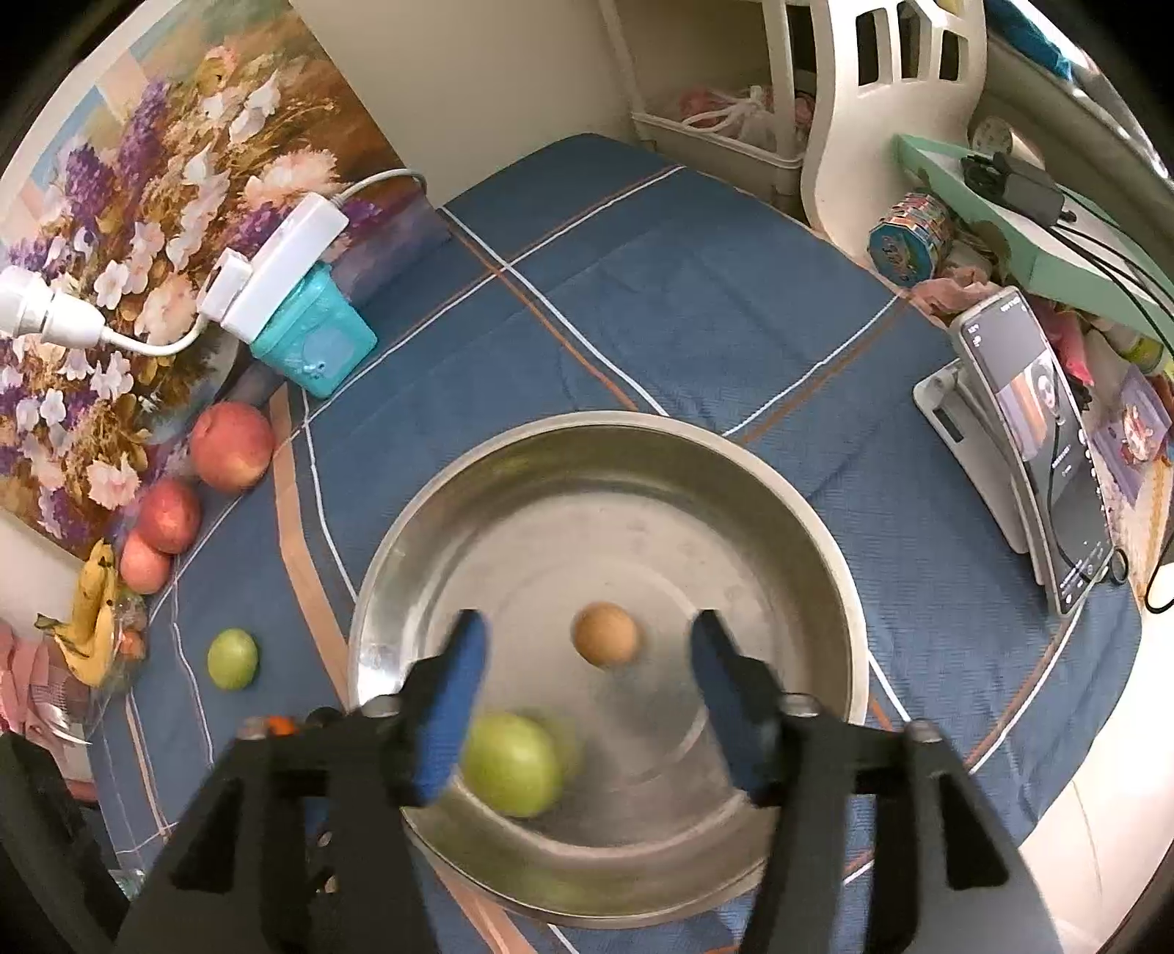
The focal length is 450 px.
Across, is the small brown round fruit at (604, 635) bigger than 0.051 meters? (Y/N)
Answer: N
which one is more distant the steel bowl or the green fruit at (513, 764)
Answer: steel bowl
